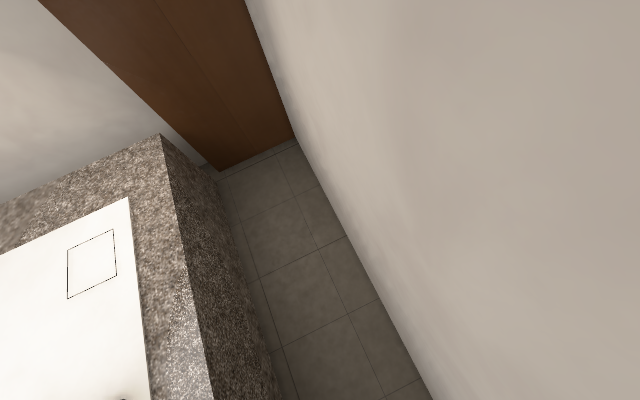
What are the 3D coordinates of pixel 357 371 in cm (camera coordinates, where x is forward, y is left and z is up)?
(156.2, -23.9, -109.3)

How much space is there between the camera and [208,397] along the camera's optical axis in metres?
1.00

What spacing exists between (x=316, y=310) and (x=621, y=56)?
1.84 m

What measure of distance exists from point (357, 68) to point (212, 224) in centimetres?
166.0

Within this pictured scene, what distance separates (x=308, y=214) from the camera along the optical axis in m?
2.03

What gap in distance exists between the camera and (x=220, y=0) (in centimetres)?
125.4

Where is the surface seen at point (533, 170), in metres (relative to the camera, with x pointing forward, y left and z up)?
(0.177, -0.154, 0.021)

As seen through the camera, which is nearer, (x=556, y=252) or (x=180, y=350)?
(x=556, y=252)

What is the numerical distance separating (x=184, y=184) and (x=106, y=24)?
87.1 centimetres

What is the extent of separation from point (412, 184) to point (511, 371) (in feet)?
0.99

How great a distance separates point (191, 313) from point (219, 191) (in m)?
1.29

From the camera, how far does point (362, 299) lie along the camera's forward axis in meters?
1.72

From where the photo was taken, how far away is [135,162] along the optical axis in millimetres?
1556

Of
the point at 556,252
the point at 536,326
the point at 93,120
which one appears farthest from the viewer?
the point at 93,120

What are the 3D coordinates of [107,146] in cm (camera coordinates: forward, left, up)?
(182.6, 158.3, 39.8)

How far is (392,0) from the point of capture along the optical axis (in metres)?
0.23

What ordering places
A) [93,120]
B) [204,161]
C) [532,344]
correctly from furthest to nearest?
[204,161] → [93,120] → [532,344]

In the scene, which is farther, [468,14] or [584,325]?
[584,325]

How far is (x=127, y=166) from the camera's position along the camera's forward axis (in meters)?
1.55

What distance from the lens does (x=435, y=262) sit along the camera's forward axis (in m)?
0.44

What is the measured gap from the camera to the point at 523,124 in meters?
0.17

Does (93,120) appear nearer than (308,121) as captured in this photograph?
No

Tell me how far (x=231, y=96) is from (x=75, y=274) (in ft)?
4.50
